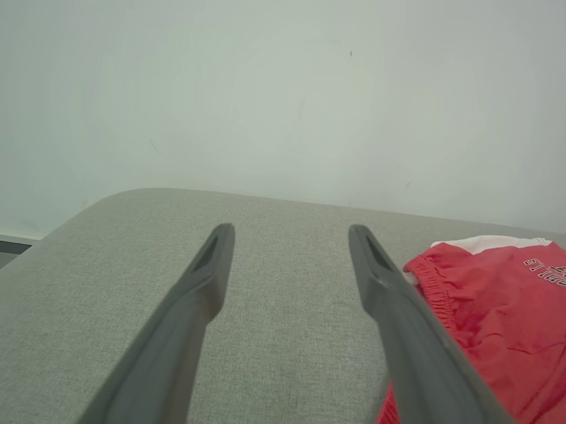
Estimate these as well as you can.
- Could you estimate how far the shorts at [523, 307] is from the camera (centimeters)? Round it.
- 26cm
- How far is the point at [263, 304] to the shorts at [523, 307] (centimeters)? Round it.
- 25cm
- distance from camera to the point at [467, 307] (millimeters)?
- 227mm
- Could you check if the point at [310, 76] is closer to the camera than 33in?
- yes
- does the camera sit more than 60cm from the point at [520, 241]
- no
